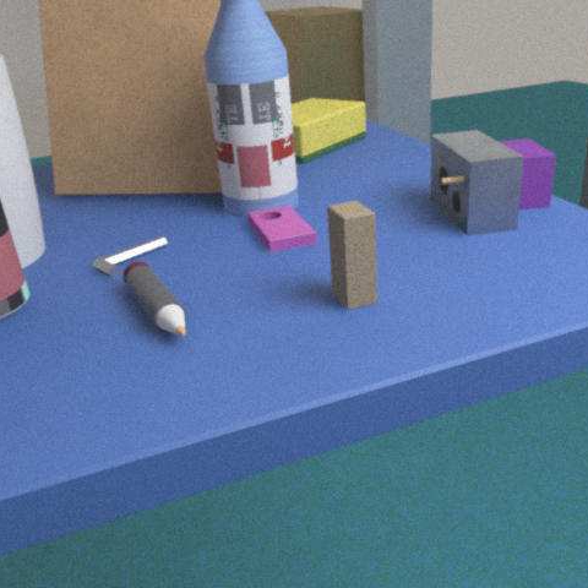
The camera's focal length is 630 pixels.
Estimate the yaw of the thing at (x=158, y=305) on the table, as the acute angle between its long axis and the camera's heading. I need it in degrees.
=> 25 degrees
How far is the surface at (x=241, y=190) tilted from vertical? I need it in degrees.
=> 0 degrees
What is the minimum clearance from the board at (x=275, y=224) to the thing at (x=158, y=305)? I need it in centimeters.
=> 7.8 centimetres
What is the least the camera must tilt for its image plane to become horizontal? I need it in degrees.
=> 63 degrees
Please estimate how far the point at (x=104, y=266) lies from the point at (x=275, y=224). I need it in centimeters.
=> 11.6 centimetres
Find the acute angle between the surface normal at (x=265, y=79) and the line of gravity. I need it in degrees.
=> 89 degrees
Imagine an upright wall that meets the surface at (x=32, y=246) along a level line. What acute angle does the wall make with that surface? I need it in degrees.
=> 7 degrees
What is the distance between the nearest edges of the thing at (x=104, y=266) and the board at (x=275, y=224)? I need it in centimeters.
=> 6.2 centimetres
